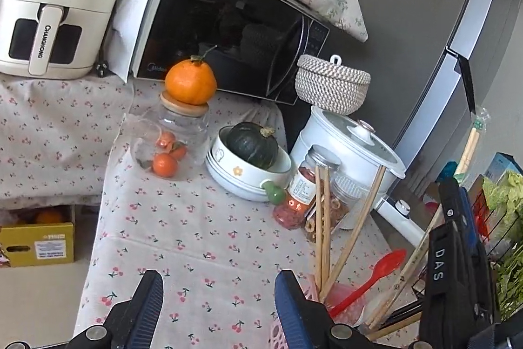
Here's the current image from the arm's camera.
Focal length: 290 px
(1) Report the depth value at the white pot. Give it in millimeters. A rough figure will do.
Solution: 459 mm
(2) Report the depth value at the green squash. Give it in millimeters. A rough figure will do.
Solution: 493 mm
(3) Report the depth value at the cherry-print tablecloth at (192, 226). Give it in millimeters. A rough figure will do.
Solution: 419 mm
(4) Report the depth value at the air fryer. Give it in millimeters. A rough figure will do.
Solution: 327 mm
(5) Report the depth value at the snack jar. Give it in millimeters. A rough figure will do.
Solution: 465 mm
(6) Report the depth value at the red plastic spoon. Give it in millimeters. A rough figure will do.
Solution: 283 mm
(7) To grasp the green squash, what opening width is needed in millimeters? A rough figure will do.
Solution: 98 mm
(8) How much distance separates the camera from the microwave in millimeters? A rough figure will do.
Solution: 483 mm
